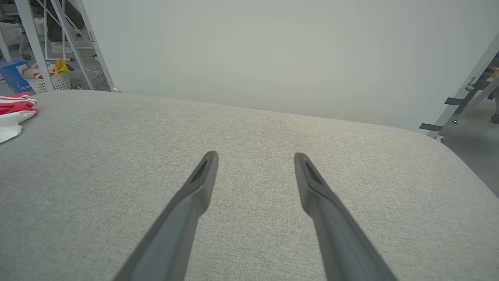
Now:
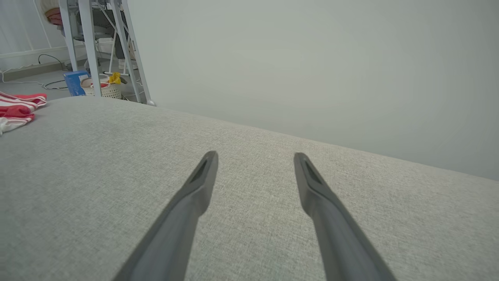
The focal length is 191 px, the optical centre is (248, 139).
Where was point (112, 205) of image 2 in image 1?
[143, 156]
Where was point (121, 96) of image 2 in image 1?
[71, 85]
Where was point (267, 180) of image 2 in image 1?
[229, 134]
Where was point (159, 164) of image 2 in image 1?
[161, 133]
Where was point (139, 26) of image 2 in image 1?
[96, 18]
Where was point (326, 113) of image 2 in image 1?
[269, 89]
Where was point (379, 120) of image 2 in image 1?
[304, 92]
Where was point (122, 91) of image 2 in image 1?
[70, 79]
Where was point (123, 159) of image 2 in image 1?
[134, 133]
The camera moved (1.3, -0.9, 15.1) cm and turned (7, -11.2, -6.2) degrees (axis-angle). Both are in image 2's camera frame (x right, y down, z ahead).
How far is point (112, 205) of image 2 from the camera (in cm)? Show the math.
Same point in image 1: (143, 156)
Lens distortion: small
Corrected for the turn = (143, 156) rotated by (-7, 11.2, 6.2) degrees = (184, 169)
Shift in x = 184 - 112 = 72 px
Pixels from centre = 184 - 248 = -64 px
Depth = (focal length * move right - pixels from centre * move ahead) / shift = (191 * 1.3 - (-64) * 15.1) / 72 = (248.3 - (-966.4)) / 72 = 1214.7 / 72 = 16.9 cm
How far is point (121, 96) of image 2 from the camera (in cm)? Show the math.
Same point in image 1: (71, 85)
Lens distortion: too large to triangulate
Depth by eye ≈ 139.2 cm
